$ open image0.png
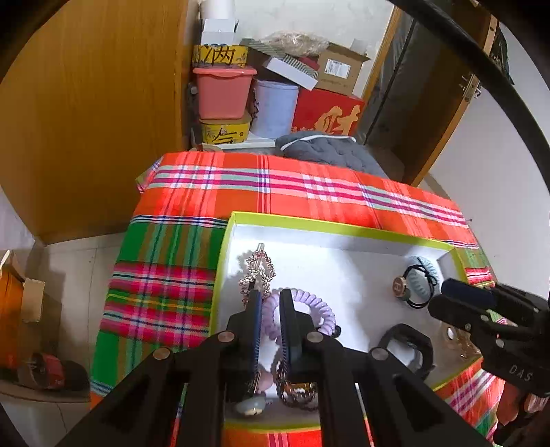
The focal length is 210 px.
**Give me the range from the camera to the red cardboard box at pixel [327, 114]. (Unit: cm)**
Around 88.4 centimeters

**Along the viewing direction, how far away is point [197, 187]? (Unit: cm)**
Around 21.7 centimeters

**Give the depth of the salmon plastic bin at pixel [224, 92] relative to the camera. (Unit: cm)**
Around 58.7 centimeters

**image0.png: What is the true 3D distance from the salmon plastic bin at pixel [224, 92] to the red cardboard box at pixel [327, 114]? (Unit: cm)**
Around 54.1 centimeters

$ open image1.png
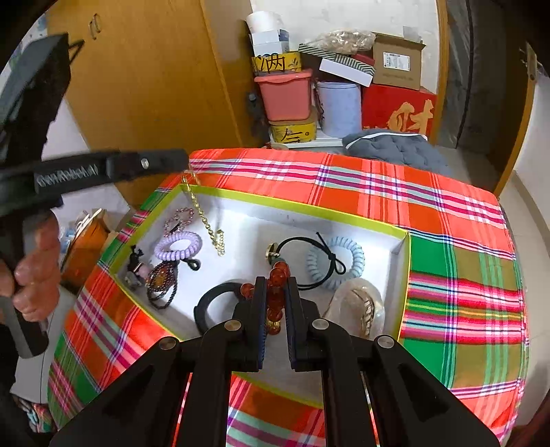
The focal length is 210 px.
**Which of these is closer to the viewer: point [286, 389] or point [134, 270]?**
Point [286, 389]

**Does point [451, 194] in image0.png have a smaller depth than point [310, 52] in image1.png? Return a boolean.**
False

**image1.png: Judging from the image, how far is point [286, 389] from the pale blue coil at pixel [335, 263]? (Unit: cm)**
Around 11.2 centimeters

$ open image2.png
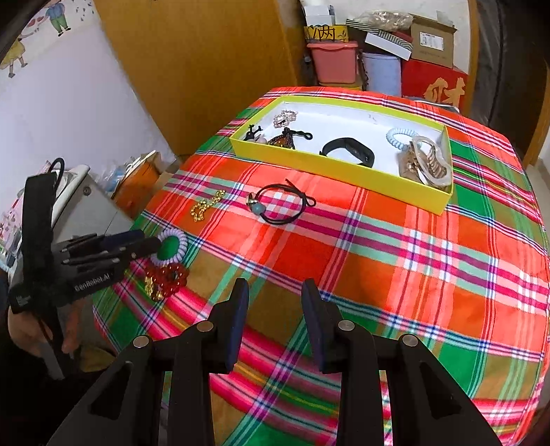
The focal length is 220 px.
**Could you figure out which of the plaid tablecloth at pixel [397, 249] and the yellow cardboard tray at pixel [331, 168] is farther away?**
The yellow cardboard tray

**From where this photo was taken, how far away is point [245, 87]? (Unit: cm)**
Around 72.3 centimeters

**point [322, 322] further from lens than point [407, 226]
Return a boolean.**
False

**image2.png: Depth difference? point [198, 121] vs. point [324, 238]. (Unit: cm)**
Around 73.0 centimeters

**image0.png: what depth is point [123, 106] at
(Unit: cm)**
Around 33.5 centimeters

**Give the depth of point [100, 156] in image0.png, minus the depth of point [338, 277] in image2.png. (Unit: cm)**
23.8 centimeters

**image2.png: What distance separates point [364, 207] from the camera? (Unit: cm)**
Around 20.2 centimeters

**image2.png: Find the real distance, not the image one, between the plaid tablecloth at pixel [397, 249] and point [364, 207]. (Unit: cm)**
Around 5.5 centimeters

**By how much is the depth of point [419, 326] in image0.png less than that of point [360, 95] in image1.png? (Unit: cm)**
54.3 centimeters

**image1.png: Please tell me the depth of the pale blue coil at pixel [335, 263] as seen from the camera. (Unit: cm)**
Around 17.5 centimeters

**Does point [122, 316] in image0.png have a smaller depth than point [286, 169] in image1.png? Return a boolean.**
True

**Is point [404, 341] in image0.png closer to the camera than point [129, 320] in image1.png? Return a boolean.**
True

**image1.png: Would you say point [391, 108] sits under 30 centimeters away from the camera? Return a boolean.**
False

